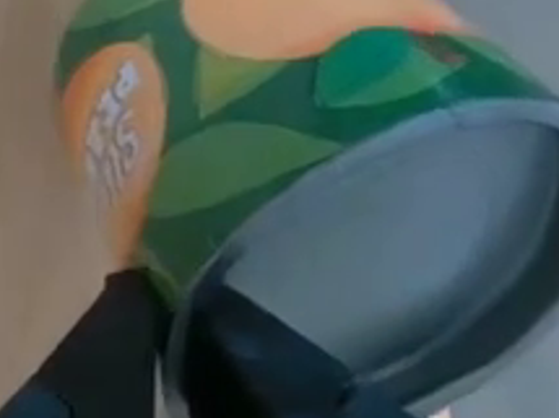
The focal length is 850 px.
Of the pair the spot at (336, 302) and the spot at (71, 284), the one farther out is the spot at (71, 284).
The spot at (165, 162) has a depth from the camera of 10.3 centimetres.
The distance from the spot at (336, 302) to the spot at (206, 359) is 3.8 centimetres.
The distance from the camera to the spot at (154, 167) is 10.5 centimetres.
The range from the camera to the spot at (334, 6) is 10.9 centimetres.
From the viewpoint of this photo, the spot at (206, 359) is 9.0 centimetres away.
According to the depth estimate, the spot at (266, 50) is 10.5 centimetres from the camera.
